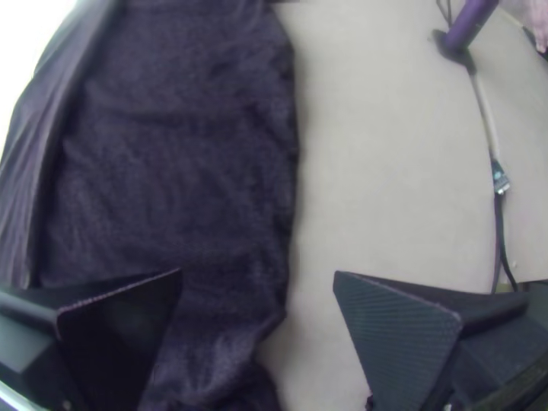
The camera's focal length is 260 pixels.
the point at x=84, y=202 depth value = 183 mm
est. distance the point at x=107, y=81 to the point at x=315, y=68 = 203 mm
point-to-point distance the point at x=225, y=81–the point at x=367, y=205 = 153 mm
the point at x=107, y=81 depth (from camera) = 205 mm
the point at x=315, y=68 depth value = 204 mm
